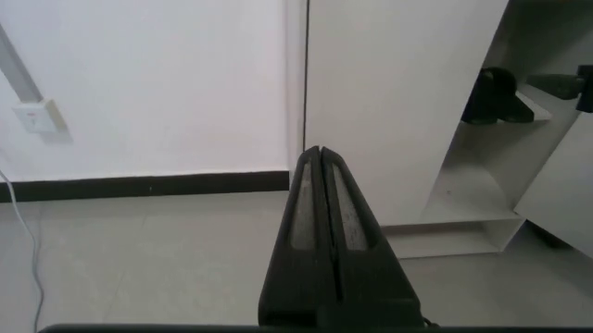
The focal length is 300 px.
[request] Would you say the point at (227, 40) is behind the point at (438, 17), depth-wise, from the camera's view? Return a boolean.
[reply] true
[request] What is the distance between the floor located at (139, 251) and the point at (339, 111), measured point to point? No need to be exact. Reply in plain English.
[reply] The distance is about 659 mm.
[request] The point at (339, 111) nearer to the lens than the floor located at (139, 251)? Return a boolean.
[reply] true
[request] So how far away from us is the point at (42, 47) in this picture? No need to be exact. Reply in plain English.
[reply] Somewhere near 673 mm.
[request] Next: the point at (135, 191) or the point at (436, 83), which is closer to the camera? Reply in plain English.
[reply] The closer one is the point at (436, 83).
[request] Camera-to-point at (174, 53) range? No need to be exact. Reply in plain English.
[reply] The camera is 707 mm from the point at (174, 53).
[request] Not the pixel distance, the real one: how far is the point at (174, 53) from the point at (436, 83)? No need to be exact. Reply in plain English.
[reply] Just about 573 mm.
